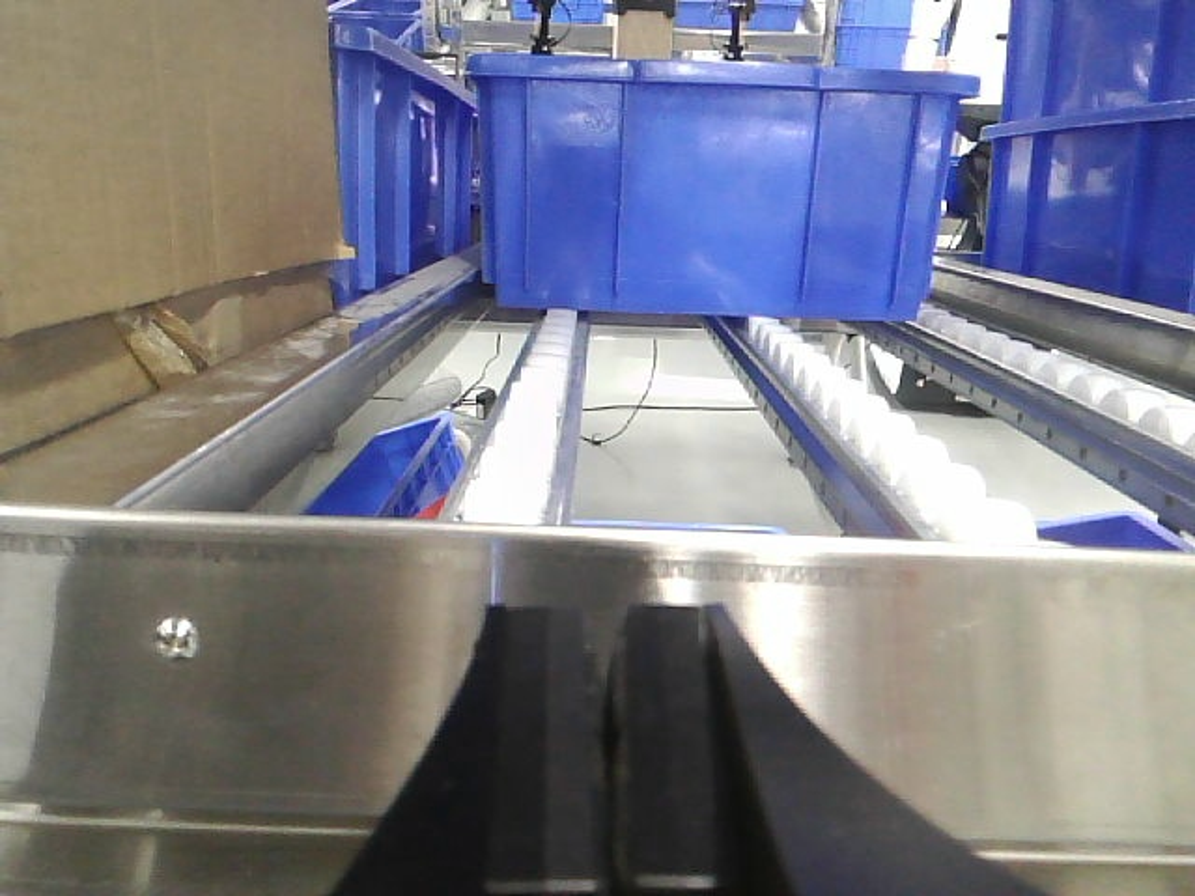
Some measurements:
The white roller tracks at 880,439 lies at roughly 389mm from the camera.
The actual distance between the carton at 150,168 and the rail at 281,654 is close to 214mm.
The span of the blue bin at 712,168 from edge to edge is 181mm.
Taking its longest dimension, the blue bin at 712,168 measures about 341mm.
